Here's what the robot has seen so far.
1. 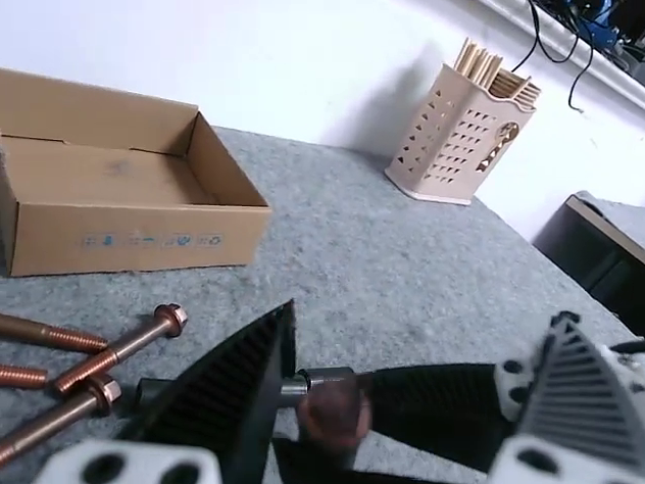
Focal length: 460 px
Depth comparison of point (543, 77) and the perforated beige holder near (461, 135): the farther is point (543, 77).
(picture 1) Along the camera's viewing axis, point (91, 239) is 10.2 in out.
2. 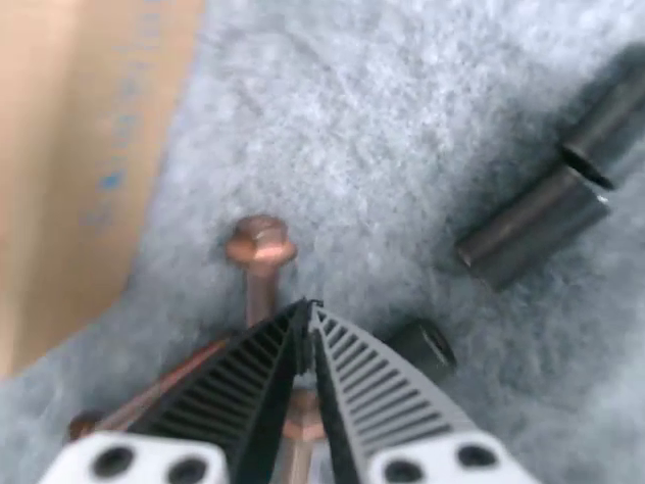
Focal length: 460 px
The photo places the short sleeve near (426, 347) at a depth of 5.0 in.
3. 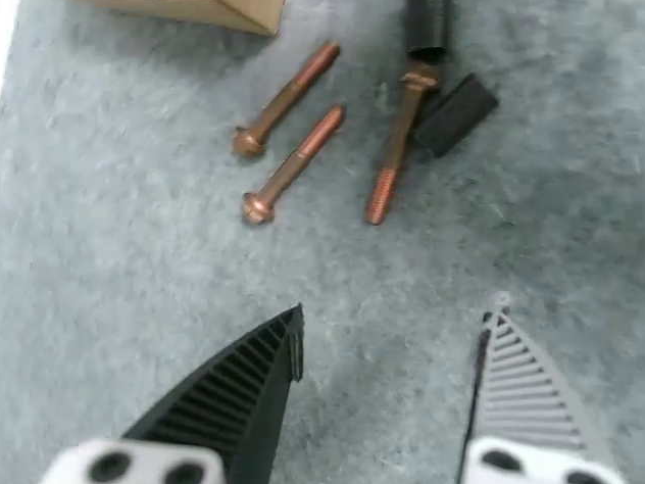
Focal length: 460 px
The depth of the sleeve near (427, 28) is 7.8 in.
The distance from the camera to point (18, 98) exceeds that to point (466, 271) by 5.9 in.
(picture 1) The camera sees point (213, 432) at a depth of 3.3 in.
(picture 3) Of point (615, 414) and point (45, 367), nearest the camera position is point (615, 414).
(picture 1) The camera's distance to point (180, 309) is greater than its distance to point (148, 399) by 1.8 in.
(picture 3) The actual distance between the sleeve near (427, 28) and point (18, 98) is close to 12.9 in.
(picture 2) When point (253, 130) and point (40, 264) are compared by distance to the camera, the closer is point (40, 264).
